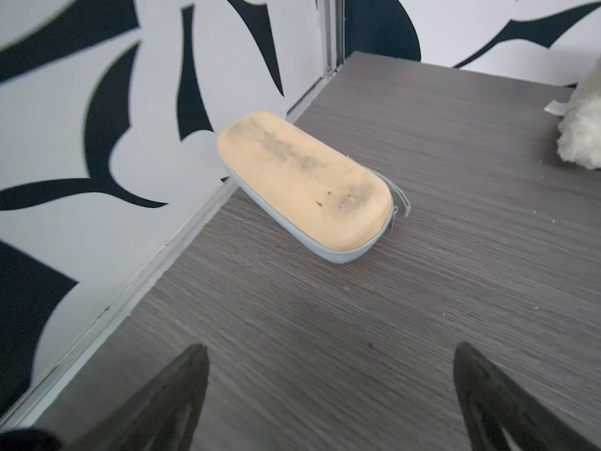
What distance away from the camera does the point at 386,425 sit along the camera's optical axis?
0.477 feet

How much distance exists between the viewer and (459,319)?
6.65 inches

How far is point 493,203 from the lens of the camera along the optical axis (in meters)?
0.217

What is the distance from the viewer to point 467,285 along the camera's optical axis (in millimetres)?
181

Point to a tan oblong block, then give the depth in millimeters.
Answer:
(304, 191), 199 millimeters

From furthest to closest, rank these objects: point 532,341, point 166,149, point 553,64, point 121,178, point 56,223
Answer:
point 553,64 → point 166,149 → point 121,178 → point 56,223 → point 532,341

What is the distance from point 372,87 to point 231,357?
37.3 centimetres

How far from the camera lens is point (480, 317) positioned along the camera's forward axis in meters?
0.167

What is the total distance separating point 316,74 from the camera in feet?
1.393

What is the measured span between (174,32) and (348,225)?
23.4cm

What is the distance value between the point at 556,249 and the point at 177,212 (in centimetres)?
36.0

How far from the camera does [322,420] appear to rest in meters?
0.152

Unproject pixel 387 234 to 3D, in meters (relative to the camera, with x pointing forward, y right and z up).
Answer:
(0.216, 0.077, -0.007)

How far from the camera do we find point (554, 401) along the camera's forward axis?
0.448 ft

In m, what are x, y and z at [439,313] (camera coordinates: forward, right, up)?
(0.173, 0.100, -0.059)

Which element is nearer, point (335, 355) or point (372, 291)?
point (335, 355)

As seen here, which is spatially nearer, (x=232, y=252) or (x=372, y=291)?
(x=372, y=291)

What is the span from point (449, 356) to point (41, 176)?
311 millimetres
